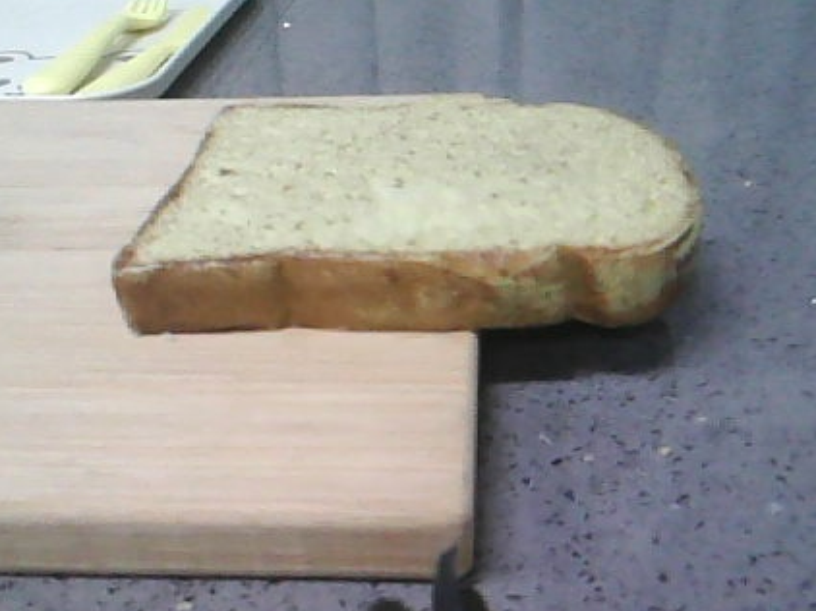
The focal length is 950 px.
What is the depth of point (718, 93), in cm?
40.8
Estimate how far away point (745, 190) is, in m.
0.328
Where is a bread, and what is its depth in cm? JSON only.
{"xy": [443, 213], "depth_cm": 24.5}
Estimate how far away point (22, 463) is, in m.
0.196
